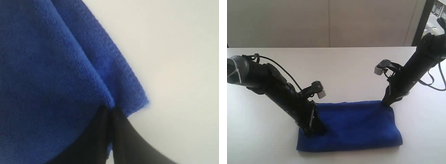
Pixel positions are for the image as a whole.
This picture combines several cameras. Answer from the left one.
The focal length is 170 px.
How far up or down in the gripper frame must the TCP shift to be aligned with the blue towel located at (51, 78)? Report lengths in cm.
2.5 centimeters up
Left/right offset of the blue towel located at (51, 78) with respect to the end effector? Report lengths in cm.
4.2 centimeters to the left
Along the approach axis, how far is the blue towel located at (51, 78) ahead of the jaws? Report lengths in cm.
about 1.7 centimeters
